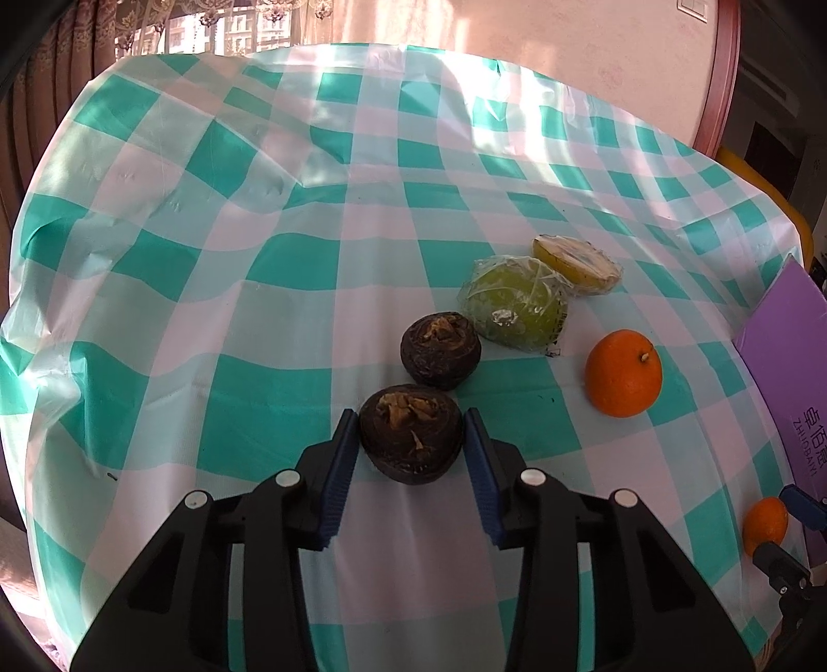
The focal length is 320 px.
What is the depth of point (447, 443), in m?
0.11
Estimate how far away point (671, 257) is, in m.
0.29
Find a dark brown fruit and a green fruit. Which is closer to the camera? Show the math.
Dark brown fruit: pixel (409, 425), depth ~ 10.7 cm
Green fruit: pixel (515, 302), depth ~ 15.1 cm
Comparison: 10.7 < 15.1
Closer to the camera: dark brown fruit
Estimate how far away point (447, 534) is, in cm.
10.2
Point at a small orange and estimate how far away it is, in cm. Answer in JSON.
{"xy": [624, 374], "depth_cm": 12.2}
